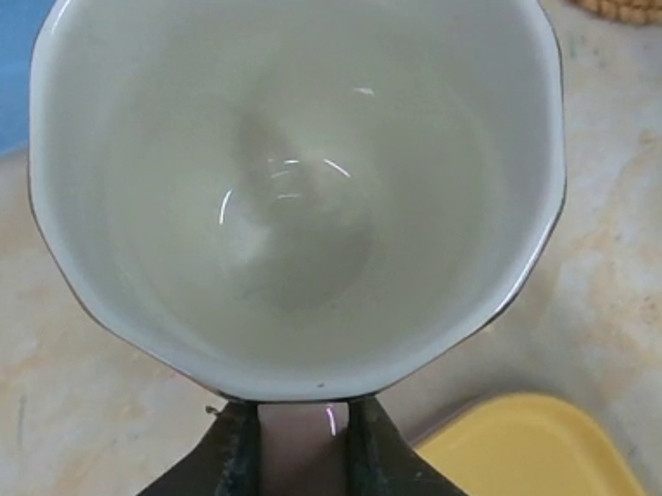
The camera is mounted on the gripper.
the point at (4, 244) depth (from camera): 25.1 cm
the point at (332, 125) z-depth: 14.6 cm
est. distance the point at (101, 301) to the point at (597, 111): 23.0 cm
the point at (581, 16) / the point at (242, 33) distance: 19.8 cm
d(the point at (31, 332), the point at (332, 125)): 15.3 cm
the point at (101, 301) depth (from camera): 10.5 cm
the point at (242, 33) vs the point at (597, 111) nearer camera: the point at (242, 33)
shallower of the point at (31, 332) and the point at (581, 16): the point at (31, 332)
